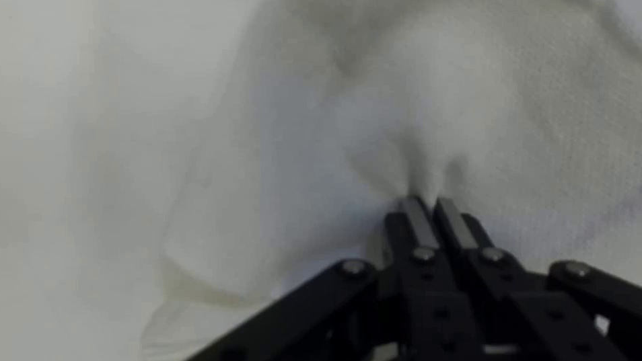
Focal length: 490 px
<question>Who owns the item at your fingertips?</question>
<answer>I can't tell who owns it from this photo.</answer>
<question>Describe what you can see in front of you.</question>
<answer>A rumpled piece of fabric is spread over a plain, pale surface. My two gripper fingers reach in from the bottom of the view and are close together, with the fabric bunched up at their tips.</answer>
<question>I'm wondering how far the point at <227, 10> is from the point at <143, 42>. In cm, please. Return JSON.</question>
<answer>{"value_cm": 3.4}</answer>
<question>Looking at this photo, what's the depth of the cloth at <484, 111>, in cm? Return JSON.</question>
<answer>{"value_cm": 15.8}</answer>
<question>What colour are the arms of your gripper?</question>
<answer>Mostly black.</answer>
